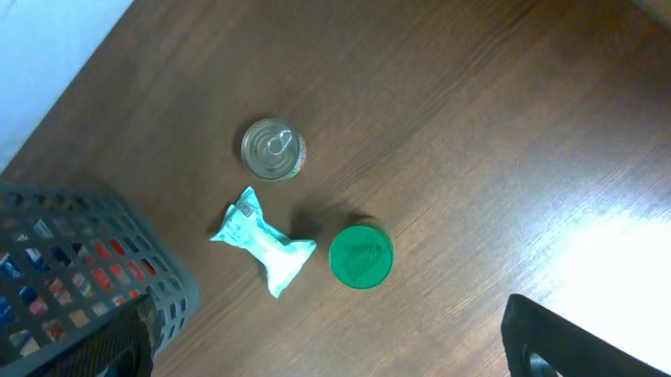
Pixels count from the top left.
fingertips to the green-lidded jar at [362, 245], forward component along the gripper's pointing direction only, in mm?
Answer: around 218mm
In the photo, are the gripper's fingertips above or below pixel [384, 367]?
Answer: above
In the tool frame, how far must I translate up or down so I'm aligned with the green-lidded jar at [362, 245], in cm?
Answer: 12.6cm down
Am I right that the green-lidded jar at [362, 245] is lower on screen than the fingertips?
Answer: no
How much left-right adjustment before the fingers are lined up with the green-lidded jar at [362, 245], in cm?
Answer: 2.9cm right
